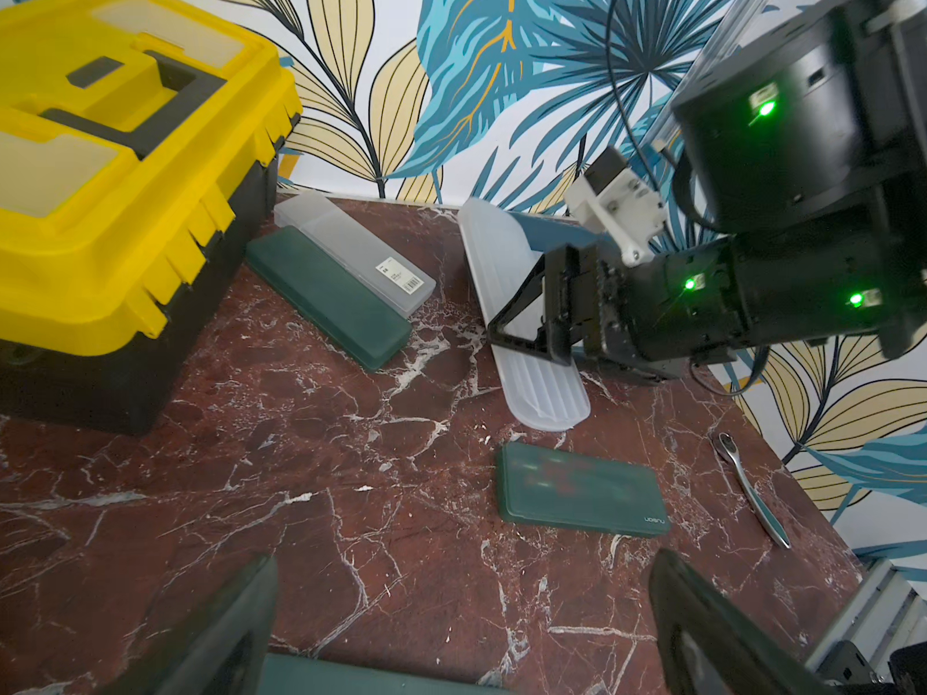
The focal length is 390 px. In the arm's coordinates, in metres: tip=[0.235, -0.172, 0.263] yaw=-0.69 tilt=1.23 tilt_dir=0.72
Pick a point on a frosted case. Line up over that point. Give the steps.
Frosted case: at (545, 392)
Where the gripper would land: (321, 659)
Error right in the image: about 0.115 m
Error up in the image: about 0.148 m
Image right, in the arm's axes = (cos(yaw), sin(yaw)) = (cos(-0.69), sin(-0.69)) = (0.771, -0.637)
Image up, in the arm's axes = (-sin(yaw), cos(yaw)) = (0.637, 0.771)
Move = error right * image right + error up * image up = 0.115 * (0.771, -0.637) + 0.148 * (0.637, 0.771) = (0.183, 0.041) m
Goal = tip + move = (0.235, -0.172) + (0.183, 0.041) = (0.418, -0.131) m
Length of the move = sqrt(0.183^2 + 0.041^2) = 0.188 m
Lined up already (within 0.02 m)? 0.188 >= 0.02, so no
